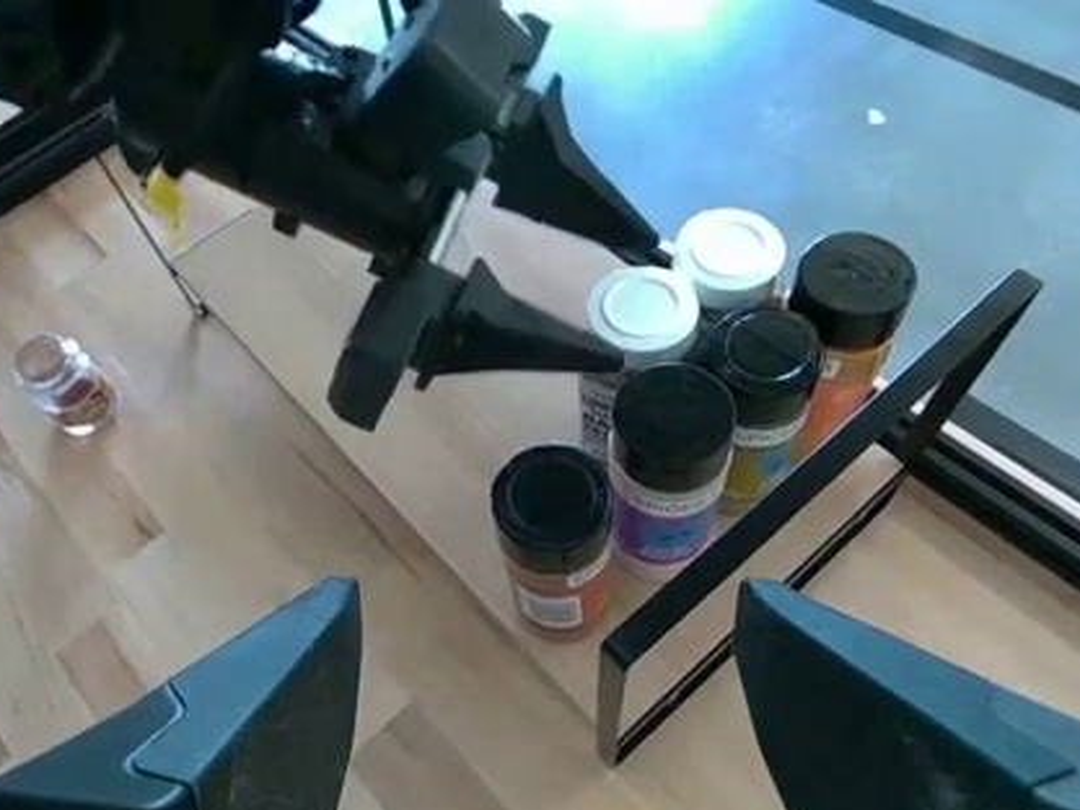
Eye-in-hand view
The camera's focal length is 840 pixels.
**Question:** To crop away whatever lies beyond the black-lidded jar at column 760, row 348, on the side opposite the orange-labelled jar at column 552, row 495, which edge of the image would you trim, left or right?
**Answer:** right

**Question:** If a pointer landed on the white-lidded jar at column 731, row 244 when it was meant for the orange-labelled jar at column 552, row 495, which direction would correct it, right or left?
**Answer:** left

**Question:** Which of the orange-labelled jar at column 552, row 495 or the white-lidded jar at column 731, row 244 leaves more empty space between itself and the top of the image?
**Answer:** the orange-labelled jar

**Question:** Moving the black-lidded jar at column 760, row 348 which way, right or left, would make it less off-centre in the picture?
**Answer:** left

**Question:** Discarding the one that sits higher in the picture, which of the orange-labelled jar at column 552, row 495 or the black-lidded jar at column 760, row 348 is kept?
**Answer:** the orange-labelled jar

